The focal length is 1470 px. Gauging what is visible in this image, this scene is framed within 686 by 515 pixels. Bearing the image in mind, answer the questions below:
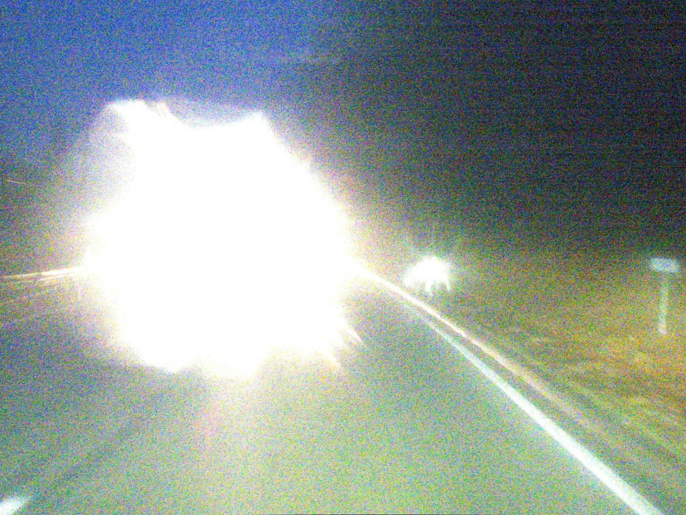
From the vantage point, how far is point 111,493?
793 centimetres

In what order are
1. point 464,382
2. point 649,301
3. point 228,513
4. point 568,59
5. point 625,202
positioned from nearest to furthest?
1. point 228,513
2. point 464,382
3. point 649,301
4. point 625,202
5. point 568,59

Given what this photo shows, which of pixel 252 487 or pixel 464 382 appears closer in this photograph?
pixel 252 487

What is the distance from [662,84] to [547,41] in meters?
10.6

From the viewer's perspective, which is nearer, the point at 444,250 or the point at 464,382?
the point at 464,382

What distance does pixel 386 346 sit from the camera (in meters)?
19.4

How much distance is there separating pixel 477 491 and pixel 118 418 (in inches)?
169

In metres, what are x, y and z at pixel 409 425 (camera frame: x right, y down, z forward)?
(0.52, 1.32, 11.60)

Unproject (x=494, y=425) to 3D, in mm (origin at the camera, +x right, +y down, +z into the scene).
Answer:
(1198, 1317, 11557)

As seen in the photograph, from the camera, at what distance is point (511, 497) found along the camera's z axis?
8596 millimetres

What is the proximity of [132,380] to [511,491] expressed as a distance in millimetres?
7193

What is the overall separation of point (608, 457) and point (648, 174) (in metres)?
26.0

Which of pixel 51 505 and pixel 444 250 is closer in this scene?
pixel 51 505

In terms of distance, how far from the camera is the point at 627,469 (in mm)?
9416

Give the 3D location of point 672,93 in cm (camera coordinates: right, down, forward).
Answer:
(682, -337, 3027)

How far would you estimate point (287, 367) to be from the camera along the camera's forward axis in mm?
16624

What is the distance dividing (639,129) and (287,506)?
89.1 ft

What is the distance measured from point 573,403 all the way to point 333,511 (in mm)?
5680

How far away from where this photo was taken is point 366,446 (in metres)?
10.4

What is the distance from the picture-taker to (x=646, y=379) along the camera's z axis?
1446 cm

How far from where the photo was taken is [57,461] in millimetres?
9571

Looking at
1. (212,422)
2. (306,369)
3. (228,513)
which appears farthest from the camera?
(306,369)

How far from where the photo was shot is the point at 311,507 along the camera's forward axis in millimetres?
8039
